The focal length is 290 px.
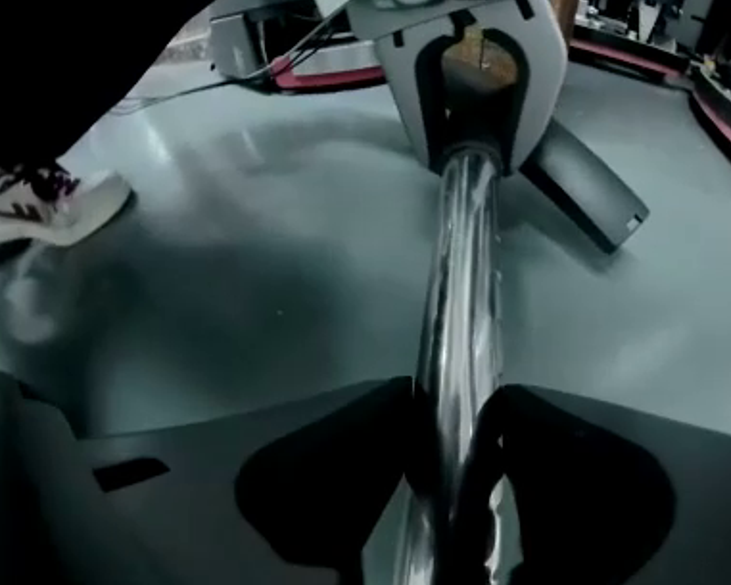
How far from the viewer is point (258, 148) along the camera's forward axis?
1.223ft

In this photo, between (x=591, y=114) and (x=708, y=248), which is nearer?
(x=708, y=248)

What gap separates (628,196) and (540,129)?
89 millimetres

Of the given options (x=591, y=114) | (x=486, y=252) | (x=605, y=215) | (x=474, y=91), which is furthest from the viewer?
(x=591, y=114)

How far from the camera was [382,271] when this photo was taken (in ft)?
0.747

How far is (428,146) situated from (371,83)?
0.392 metres

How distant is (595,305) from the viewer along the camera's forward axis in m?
0.171

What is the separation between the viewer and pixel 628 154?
251mm

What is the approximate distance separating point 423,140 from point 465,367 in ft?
0.473

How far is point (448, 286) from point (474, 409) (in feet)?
0.157

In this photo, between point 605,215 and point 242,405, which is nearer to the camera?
point 605,215

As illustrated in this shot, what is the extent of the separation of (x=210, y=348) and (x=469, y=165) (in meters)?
0.218

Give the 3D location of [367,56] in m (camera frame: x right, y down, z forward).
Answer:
(-0.022, -0.385, 0.396)

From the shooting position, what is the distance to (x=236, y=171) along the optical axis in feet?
1.141

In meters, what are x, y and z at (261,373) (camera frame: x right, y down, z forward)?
(-0.071, 0.054, 0.204)

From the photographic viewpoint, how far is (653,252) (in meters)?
0.177

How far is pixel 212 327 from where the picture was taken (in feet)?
0.758

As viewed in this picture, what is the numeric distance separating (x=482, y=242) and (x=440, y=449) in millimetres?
83

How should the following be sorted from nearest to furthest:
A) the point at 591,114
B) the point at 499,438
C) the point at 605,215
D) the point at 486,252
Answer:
the point at 499,438
the point at 486,252
the point at 605,215
the point at 591,114

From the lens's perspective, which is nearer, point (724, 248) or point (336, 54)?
point (724, 248)

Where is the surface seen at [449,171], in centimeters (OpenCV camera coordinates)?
(4.1, -6.2, 13.5)

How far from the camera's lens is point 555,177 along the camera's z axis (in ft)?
0.518

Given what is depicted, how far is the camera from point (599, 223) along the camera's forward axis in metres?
0.148
